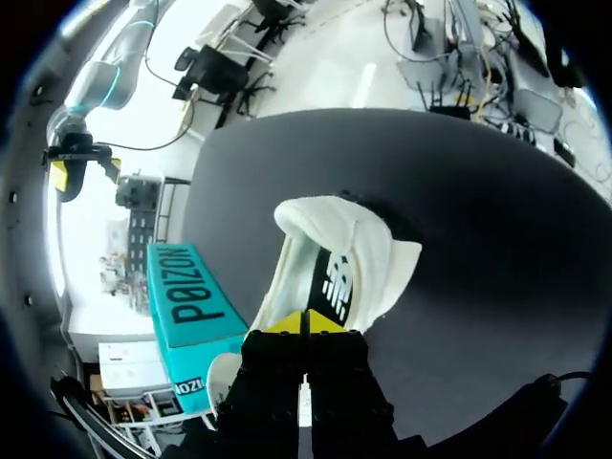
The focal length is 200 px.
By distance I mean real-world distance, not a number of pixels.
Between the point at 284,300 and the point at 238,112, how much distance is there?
2.666m

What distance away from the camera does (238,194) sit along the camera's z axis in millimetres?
389

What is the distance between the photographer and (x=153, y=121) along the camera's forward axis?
5.772ft

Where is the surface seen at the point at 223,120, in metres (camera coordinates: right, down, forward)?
(-1.214, -1.643, 2.384)

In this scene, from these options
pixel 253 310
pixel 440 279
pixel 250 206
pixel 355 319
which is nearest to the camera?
pixel 355 319

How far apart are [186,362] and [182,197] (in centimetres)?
289.3

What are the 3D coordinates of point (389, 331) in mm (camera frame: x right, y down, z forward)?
(81, 96, 173)

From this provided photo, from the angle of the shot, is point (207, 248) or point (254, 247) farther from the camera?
point (207, 248)

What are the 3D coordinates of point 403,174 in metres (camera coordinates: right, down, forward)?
(0.093, -0.059, 0.176)

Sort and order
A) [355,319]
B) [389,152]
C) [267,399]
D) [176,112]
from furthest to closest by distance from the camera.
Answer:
[176,112] → [389,152] → [355,319] → [267,399]

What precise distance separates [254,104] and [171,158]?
1347mm

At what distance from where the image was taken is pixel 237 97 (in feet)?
7.268

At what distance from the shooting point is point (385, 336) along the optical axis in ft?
0.574

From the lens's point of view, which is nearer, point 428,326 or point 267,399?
point 267,399

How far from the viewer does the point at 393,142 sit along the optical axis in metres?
0.183

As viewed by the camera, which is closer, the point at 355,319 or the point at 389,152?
the point at 355,319

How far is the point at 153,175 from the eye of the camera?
206.1 cm

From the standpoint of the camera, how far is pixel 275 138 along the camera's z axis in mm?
321

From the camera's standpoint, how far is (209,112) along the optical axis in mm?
2183

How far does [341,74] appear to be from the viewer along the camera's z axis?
1169 millimetres

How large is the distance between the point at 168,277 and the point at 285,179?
0.347 m

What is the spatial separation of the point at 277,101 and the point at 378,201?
198.0 centimetres

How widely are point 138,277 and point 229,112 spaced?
9.062 feet
